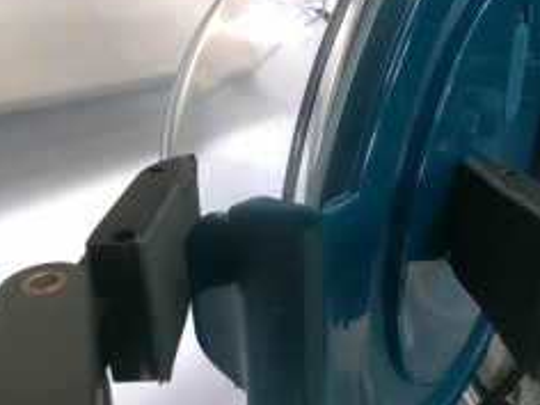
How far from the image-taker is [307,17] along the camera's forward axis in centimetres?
11.0

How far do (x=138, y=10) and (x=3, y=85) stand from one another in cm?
11.9

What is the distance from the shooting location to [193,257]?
98 millimetres

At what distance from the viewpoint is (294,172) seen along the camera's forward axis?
92 mm

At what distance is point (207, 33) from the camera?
14.4 cm

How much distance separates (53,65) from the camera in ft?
0.969

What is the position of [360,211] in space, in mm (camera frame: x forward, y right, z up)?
(87, 16, -2)

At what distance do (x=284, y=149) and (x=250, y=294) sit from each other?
0.031 metres

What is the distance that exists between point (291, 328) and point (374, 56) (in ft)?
0.165

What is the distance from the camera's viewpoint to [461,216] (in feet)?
0.364

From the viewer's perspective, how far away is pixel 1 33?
0.284m

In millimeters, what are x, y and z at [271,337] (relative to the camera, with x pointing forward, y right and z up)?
(92, 0, -25)

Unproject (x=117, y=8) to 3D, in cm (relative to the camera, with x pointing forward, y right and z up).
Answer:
(34.2, -10.2, 13.2)

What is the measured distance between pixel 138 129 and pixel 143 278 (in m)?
0.267

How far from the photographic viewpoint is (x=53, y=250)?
10.50 inches

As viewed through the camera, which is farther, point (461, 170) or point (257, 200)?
point (461, 170)

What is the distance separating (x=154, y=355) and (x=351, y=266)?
0.120ft

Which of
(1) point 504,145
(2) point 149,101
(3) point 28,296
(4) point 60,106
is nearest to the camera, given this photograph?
(3) point 28,296

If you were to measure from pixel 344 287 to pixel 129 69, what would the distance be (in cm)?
27.9

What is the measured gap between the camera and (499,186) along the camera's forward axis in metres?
0.094

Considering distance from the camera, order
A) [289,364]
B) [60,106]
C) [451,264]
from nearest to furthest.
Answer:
[289,364] → [451,264] → [60,106]

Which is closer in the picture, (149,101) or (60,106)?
(60,106)

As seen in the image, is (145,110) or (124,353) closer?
(124,353)
